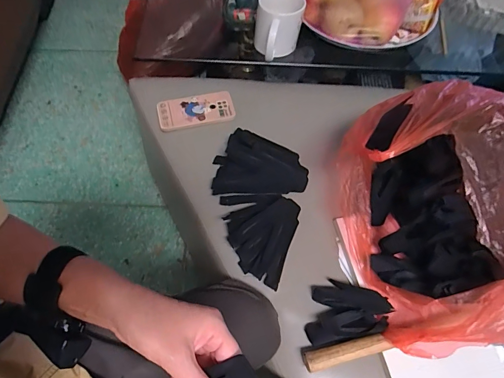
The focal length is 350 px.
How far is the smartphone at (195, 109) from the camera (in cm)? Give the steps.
Opposite edges: (157, 117), (232, 104)
Actual size across the view ~ 15.3 cm
Apparent size = sqrt((232 - 157)**2 + (117 - 104)**2) = 76 px
Depth = focal length * actual size / apparent size = 350 * 15.3 / 76 = 70.5 cm
